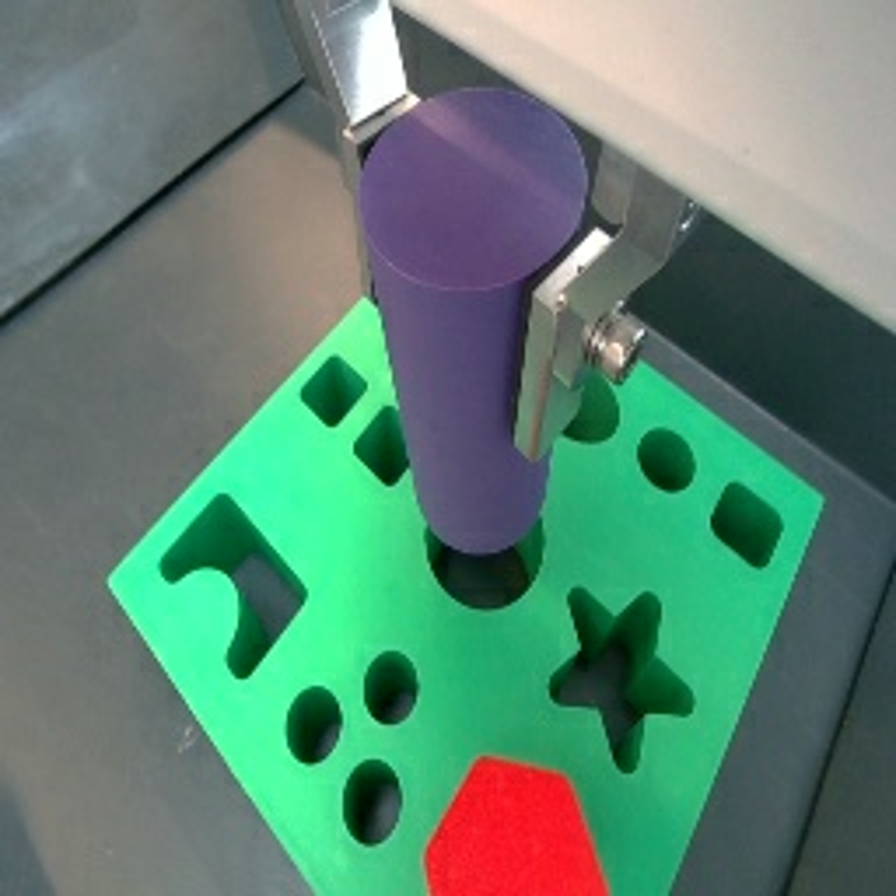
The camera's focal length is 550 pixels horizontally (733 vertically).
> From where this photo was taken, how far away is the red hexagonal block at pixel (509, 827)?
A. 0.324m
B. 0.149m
B
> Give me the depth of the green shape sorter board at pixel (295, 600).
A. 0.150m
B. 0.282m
B
